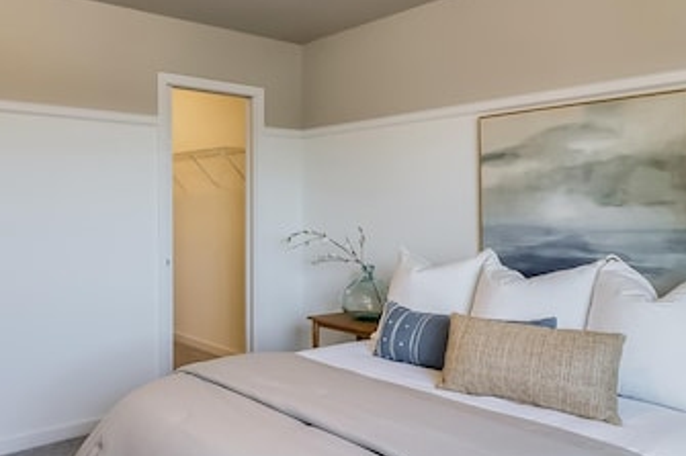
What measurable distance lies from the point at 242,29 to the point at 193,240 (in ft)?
6.84

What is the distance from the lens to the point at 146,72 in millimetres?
3422

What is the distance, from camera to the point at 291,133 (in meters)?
4.23

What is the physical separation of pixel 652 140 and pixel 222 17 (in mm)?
2332

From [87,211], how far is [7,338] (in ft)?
2.62

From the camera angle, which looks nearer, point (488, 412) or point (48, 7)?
point (488, 412)

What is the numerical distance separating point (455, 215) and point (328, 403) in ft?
5.75

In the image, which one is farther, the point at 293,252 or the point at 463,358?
the point at 293,252

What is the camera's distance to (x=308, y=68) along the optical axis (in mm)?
4266

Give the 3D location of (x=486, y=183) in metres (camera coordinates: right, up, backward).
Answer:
(0.70, 0.24, -3.27)

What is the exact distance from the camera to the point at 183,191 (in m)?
5.31

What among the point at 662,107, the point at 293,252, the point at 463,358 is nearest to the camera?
the point at 463,358

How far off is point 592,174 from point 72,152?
102 inches

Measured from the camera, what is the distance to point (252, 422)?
1.75 metres

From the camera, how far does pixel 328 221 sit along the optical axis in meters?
4.10

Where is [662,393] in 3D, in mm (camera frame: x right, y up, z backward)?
(1001, -533, -2182)

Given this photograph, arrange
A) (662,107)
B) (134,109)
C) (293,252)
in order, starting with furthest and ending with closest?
(293,252)
(134,109)
(662,107)

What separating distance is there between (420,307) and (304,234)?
1.56 meters

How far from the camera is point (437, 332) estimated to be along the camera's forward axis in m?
2.62

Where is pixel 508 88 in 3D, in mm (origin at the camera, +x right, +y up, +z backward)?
(806, 708, -3230)

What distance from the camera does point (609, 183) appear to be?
2.87m

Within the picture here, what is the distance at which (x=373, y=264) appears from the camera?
12.5 feet

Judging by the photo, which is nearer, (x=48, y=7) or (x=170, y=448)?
(x=170, y=448)
